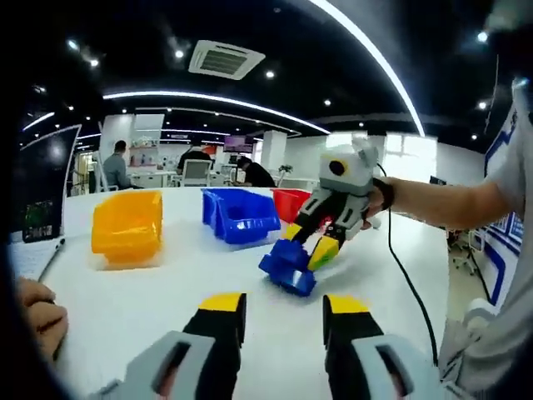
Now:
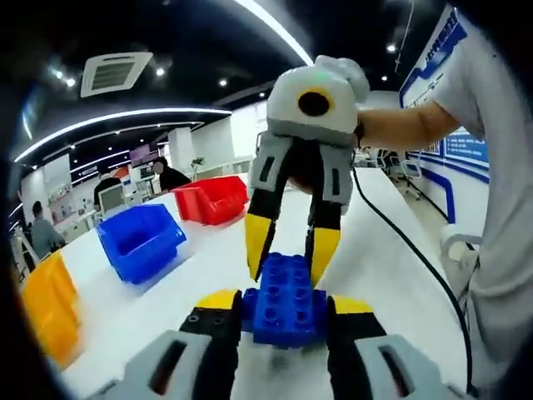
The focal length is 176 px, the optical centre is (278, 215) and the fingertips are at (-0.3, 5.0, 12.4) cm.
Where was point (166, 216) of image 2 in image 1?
[272, 207]
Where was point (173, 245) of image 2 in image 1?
[267, 229]
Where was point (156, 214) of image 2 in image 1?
[261, 202]
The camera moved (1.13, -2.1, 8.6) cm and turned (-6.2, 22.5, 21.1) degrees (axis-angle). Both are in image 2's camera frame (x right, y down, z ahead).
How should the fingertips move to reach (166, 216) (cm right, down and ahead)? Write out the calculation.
Match in image 1: (272, 207)
Lens distortion: too large to triangulate
Depth ≈ 21.9 cm
Right of the camera ≈ -16.3 cm
Down from the camera ≈ 0.2 cm
Offset = (right, down, depth) - fingertips = (-16.3, 0.2, 21.9) - (-0.3, 5.0, 12.4) = (-16.0, -4.8, 9.5) cm
Between the fingers? no
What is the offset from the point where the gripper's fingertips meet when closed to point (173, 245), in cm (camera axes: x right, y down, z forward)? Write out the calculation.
Match in image 1: (267, 229)
Lens distortion: too large to triangulate
Depth ≈ 20.5 cm
Right of the camera ≈ -14.2 cm
Down from the camera ≈ 4.1 cm
Offset = (right, down, depth) - fingertips = (-14.2, 4.1, 20.5) - (-0.3, 5.0, 12.4) = (-13.9, -0.9, 8.1) cm
Between the fingers? no
